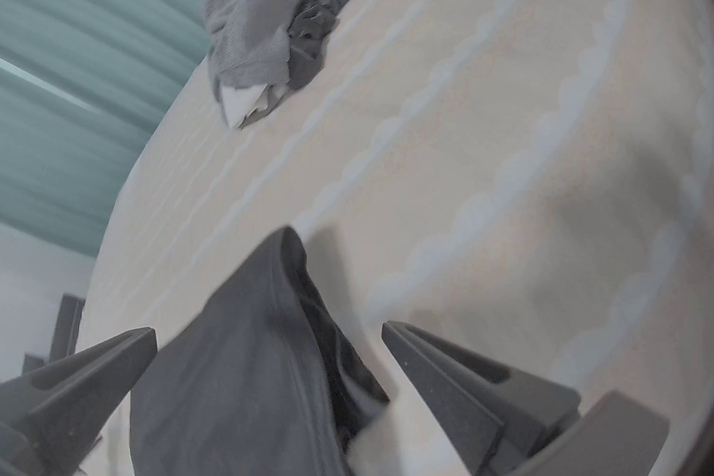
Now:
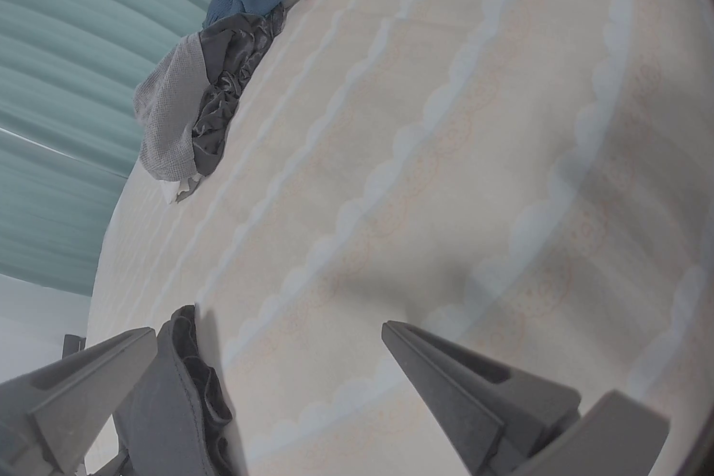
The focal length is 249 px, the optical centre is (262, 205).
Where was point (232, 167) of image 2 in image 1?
[348, 70]
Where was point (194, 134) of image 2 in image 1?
[290, 36]
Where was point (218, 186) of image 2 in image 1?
[326, 91]
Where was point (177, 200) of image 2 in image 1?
[243, 124]
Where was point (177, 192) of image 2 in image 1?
[247, 112]
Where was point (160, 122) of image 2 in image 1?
[252, 13]
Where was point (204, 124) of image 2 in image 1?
[303, 27]
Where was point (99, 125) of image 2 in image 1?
[126, 80]
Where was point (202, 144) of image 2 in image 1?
[300, 47]
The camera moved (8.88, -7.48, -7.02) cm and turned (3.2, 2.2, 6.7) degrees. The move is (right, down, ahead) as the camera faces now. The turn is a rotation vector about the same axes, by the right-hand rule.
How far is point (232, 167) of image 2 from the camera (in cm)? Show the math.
Match in image 1: (348, 70)
Lens distortion: too large to triangulate
Estimated depth ≈ 28.2 cm
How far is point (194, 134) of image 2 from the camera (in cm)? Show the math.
Match in image 1: (290, 36)
Lens distortion: too large to triangulate
Estimated depth ≈ 31.6 cm
